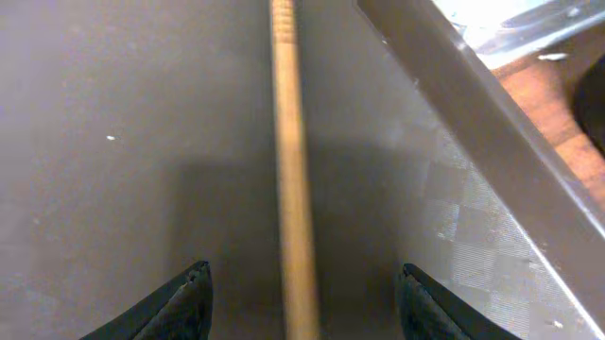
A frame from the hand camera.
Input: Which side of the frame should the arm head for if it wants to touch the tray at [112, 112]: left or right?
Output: left
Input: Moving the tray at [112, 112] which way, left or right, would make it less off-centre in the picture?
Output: right
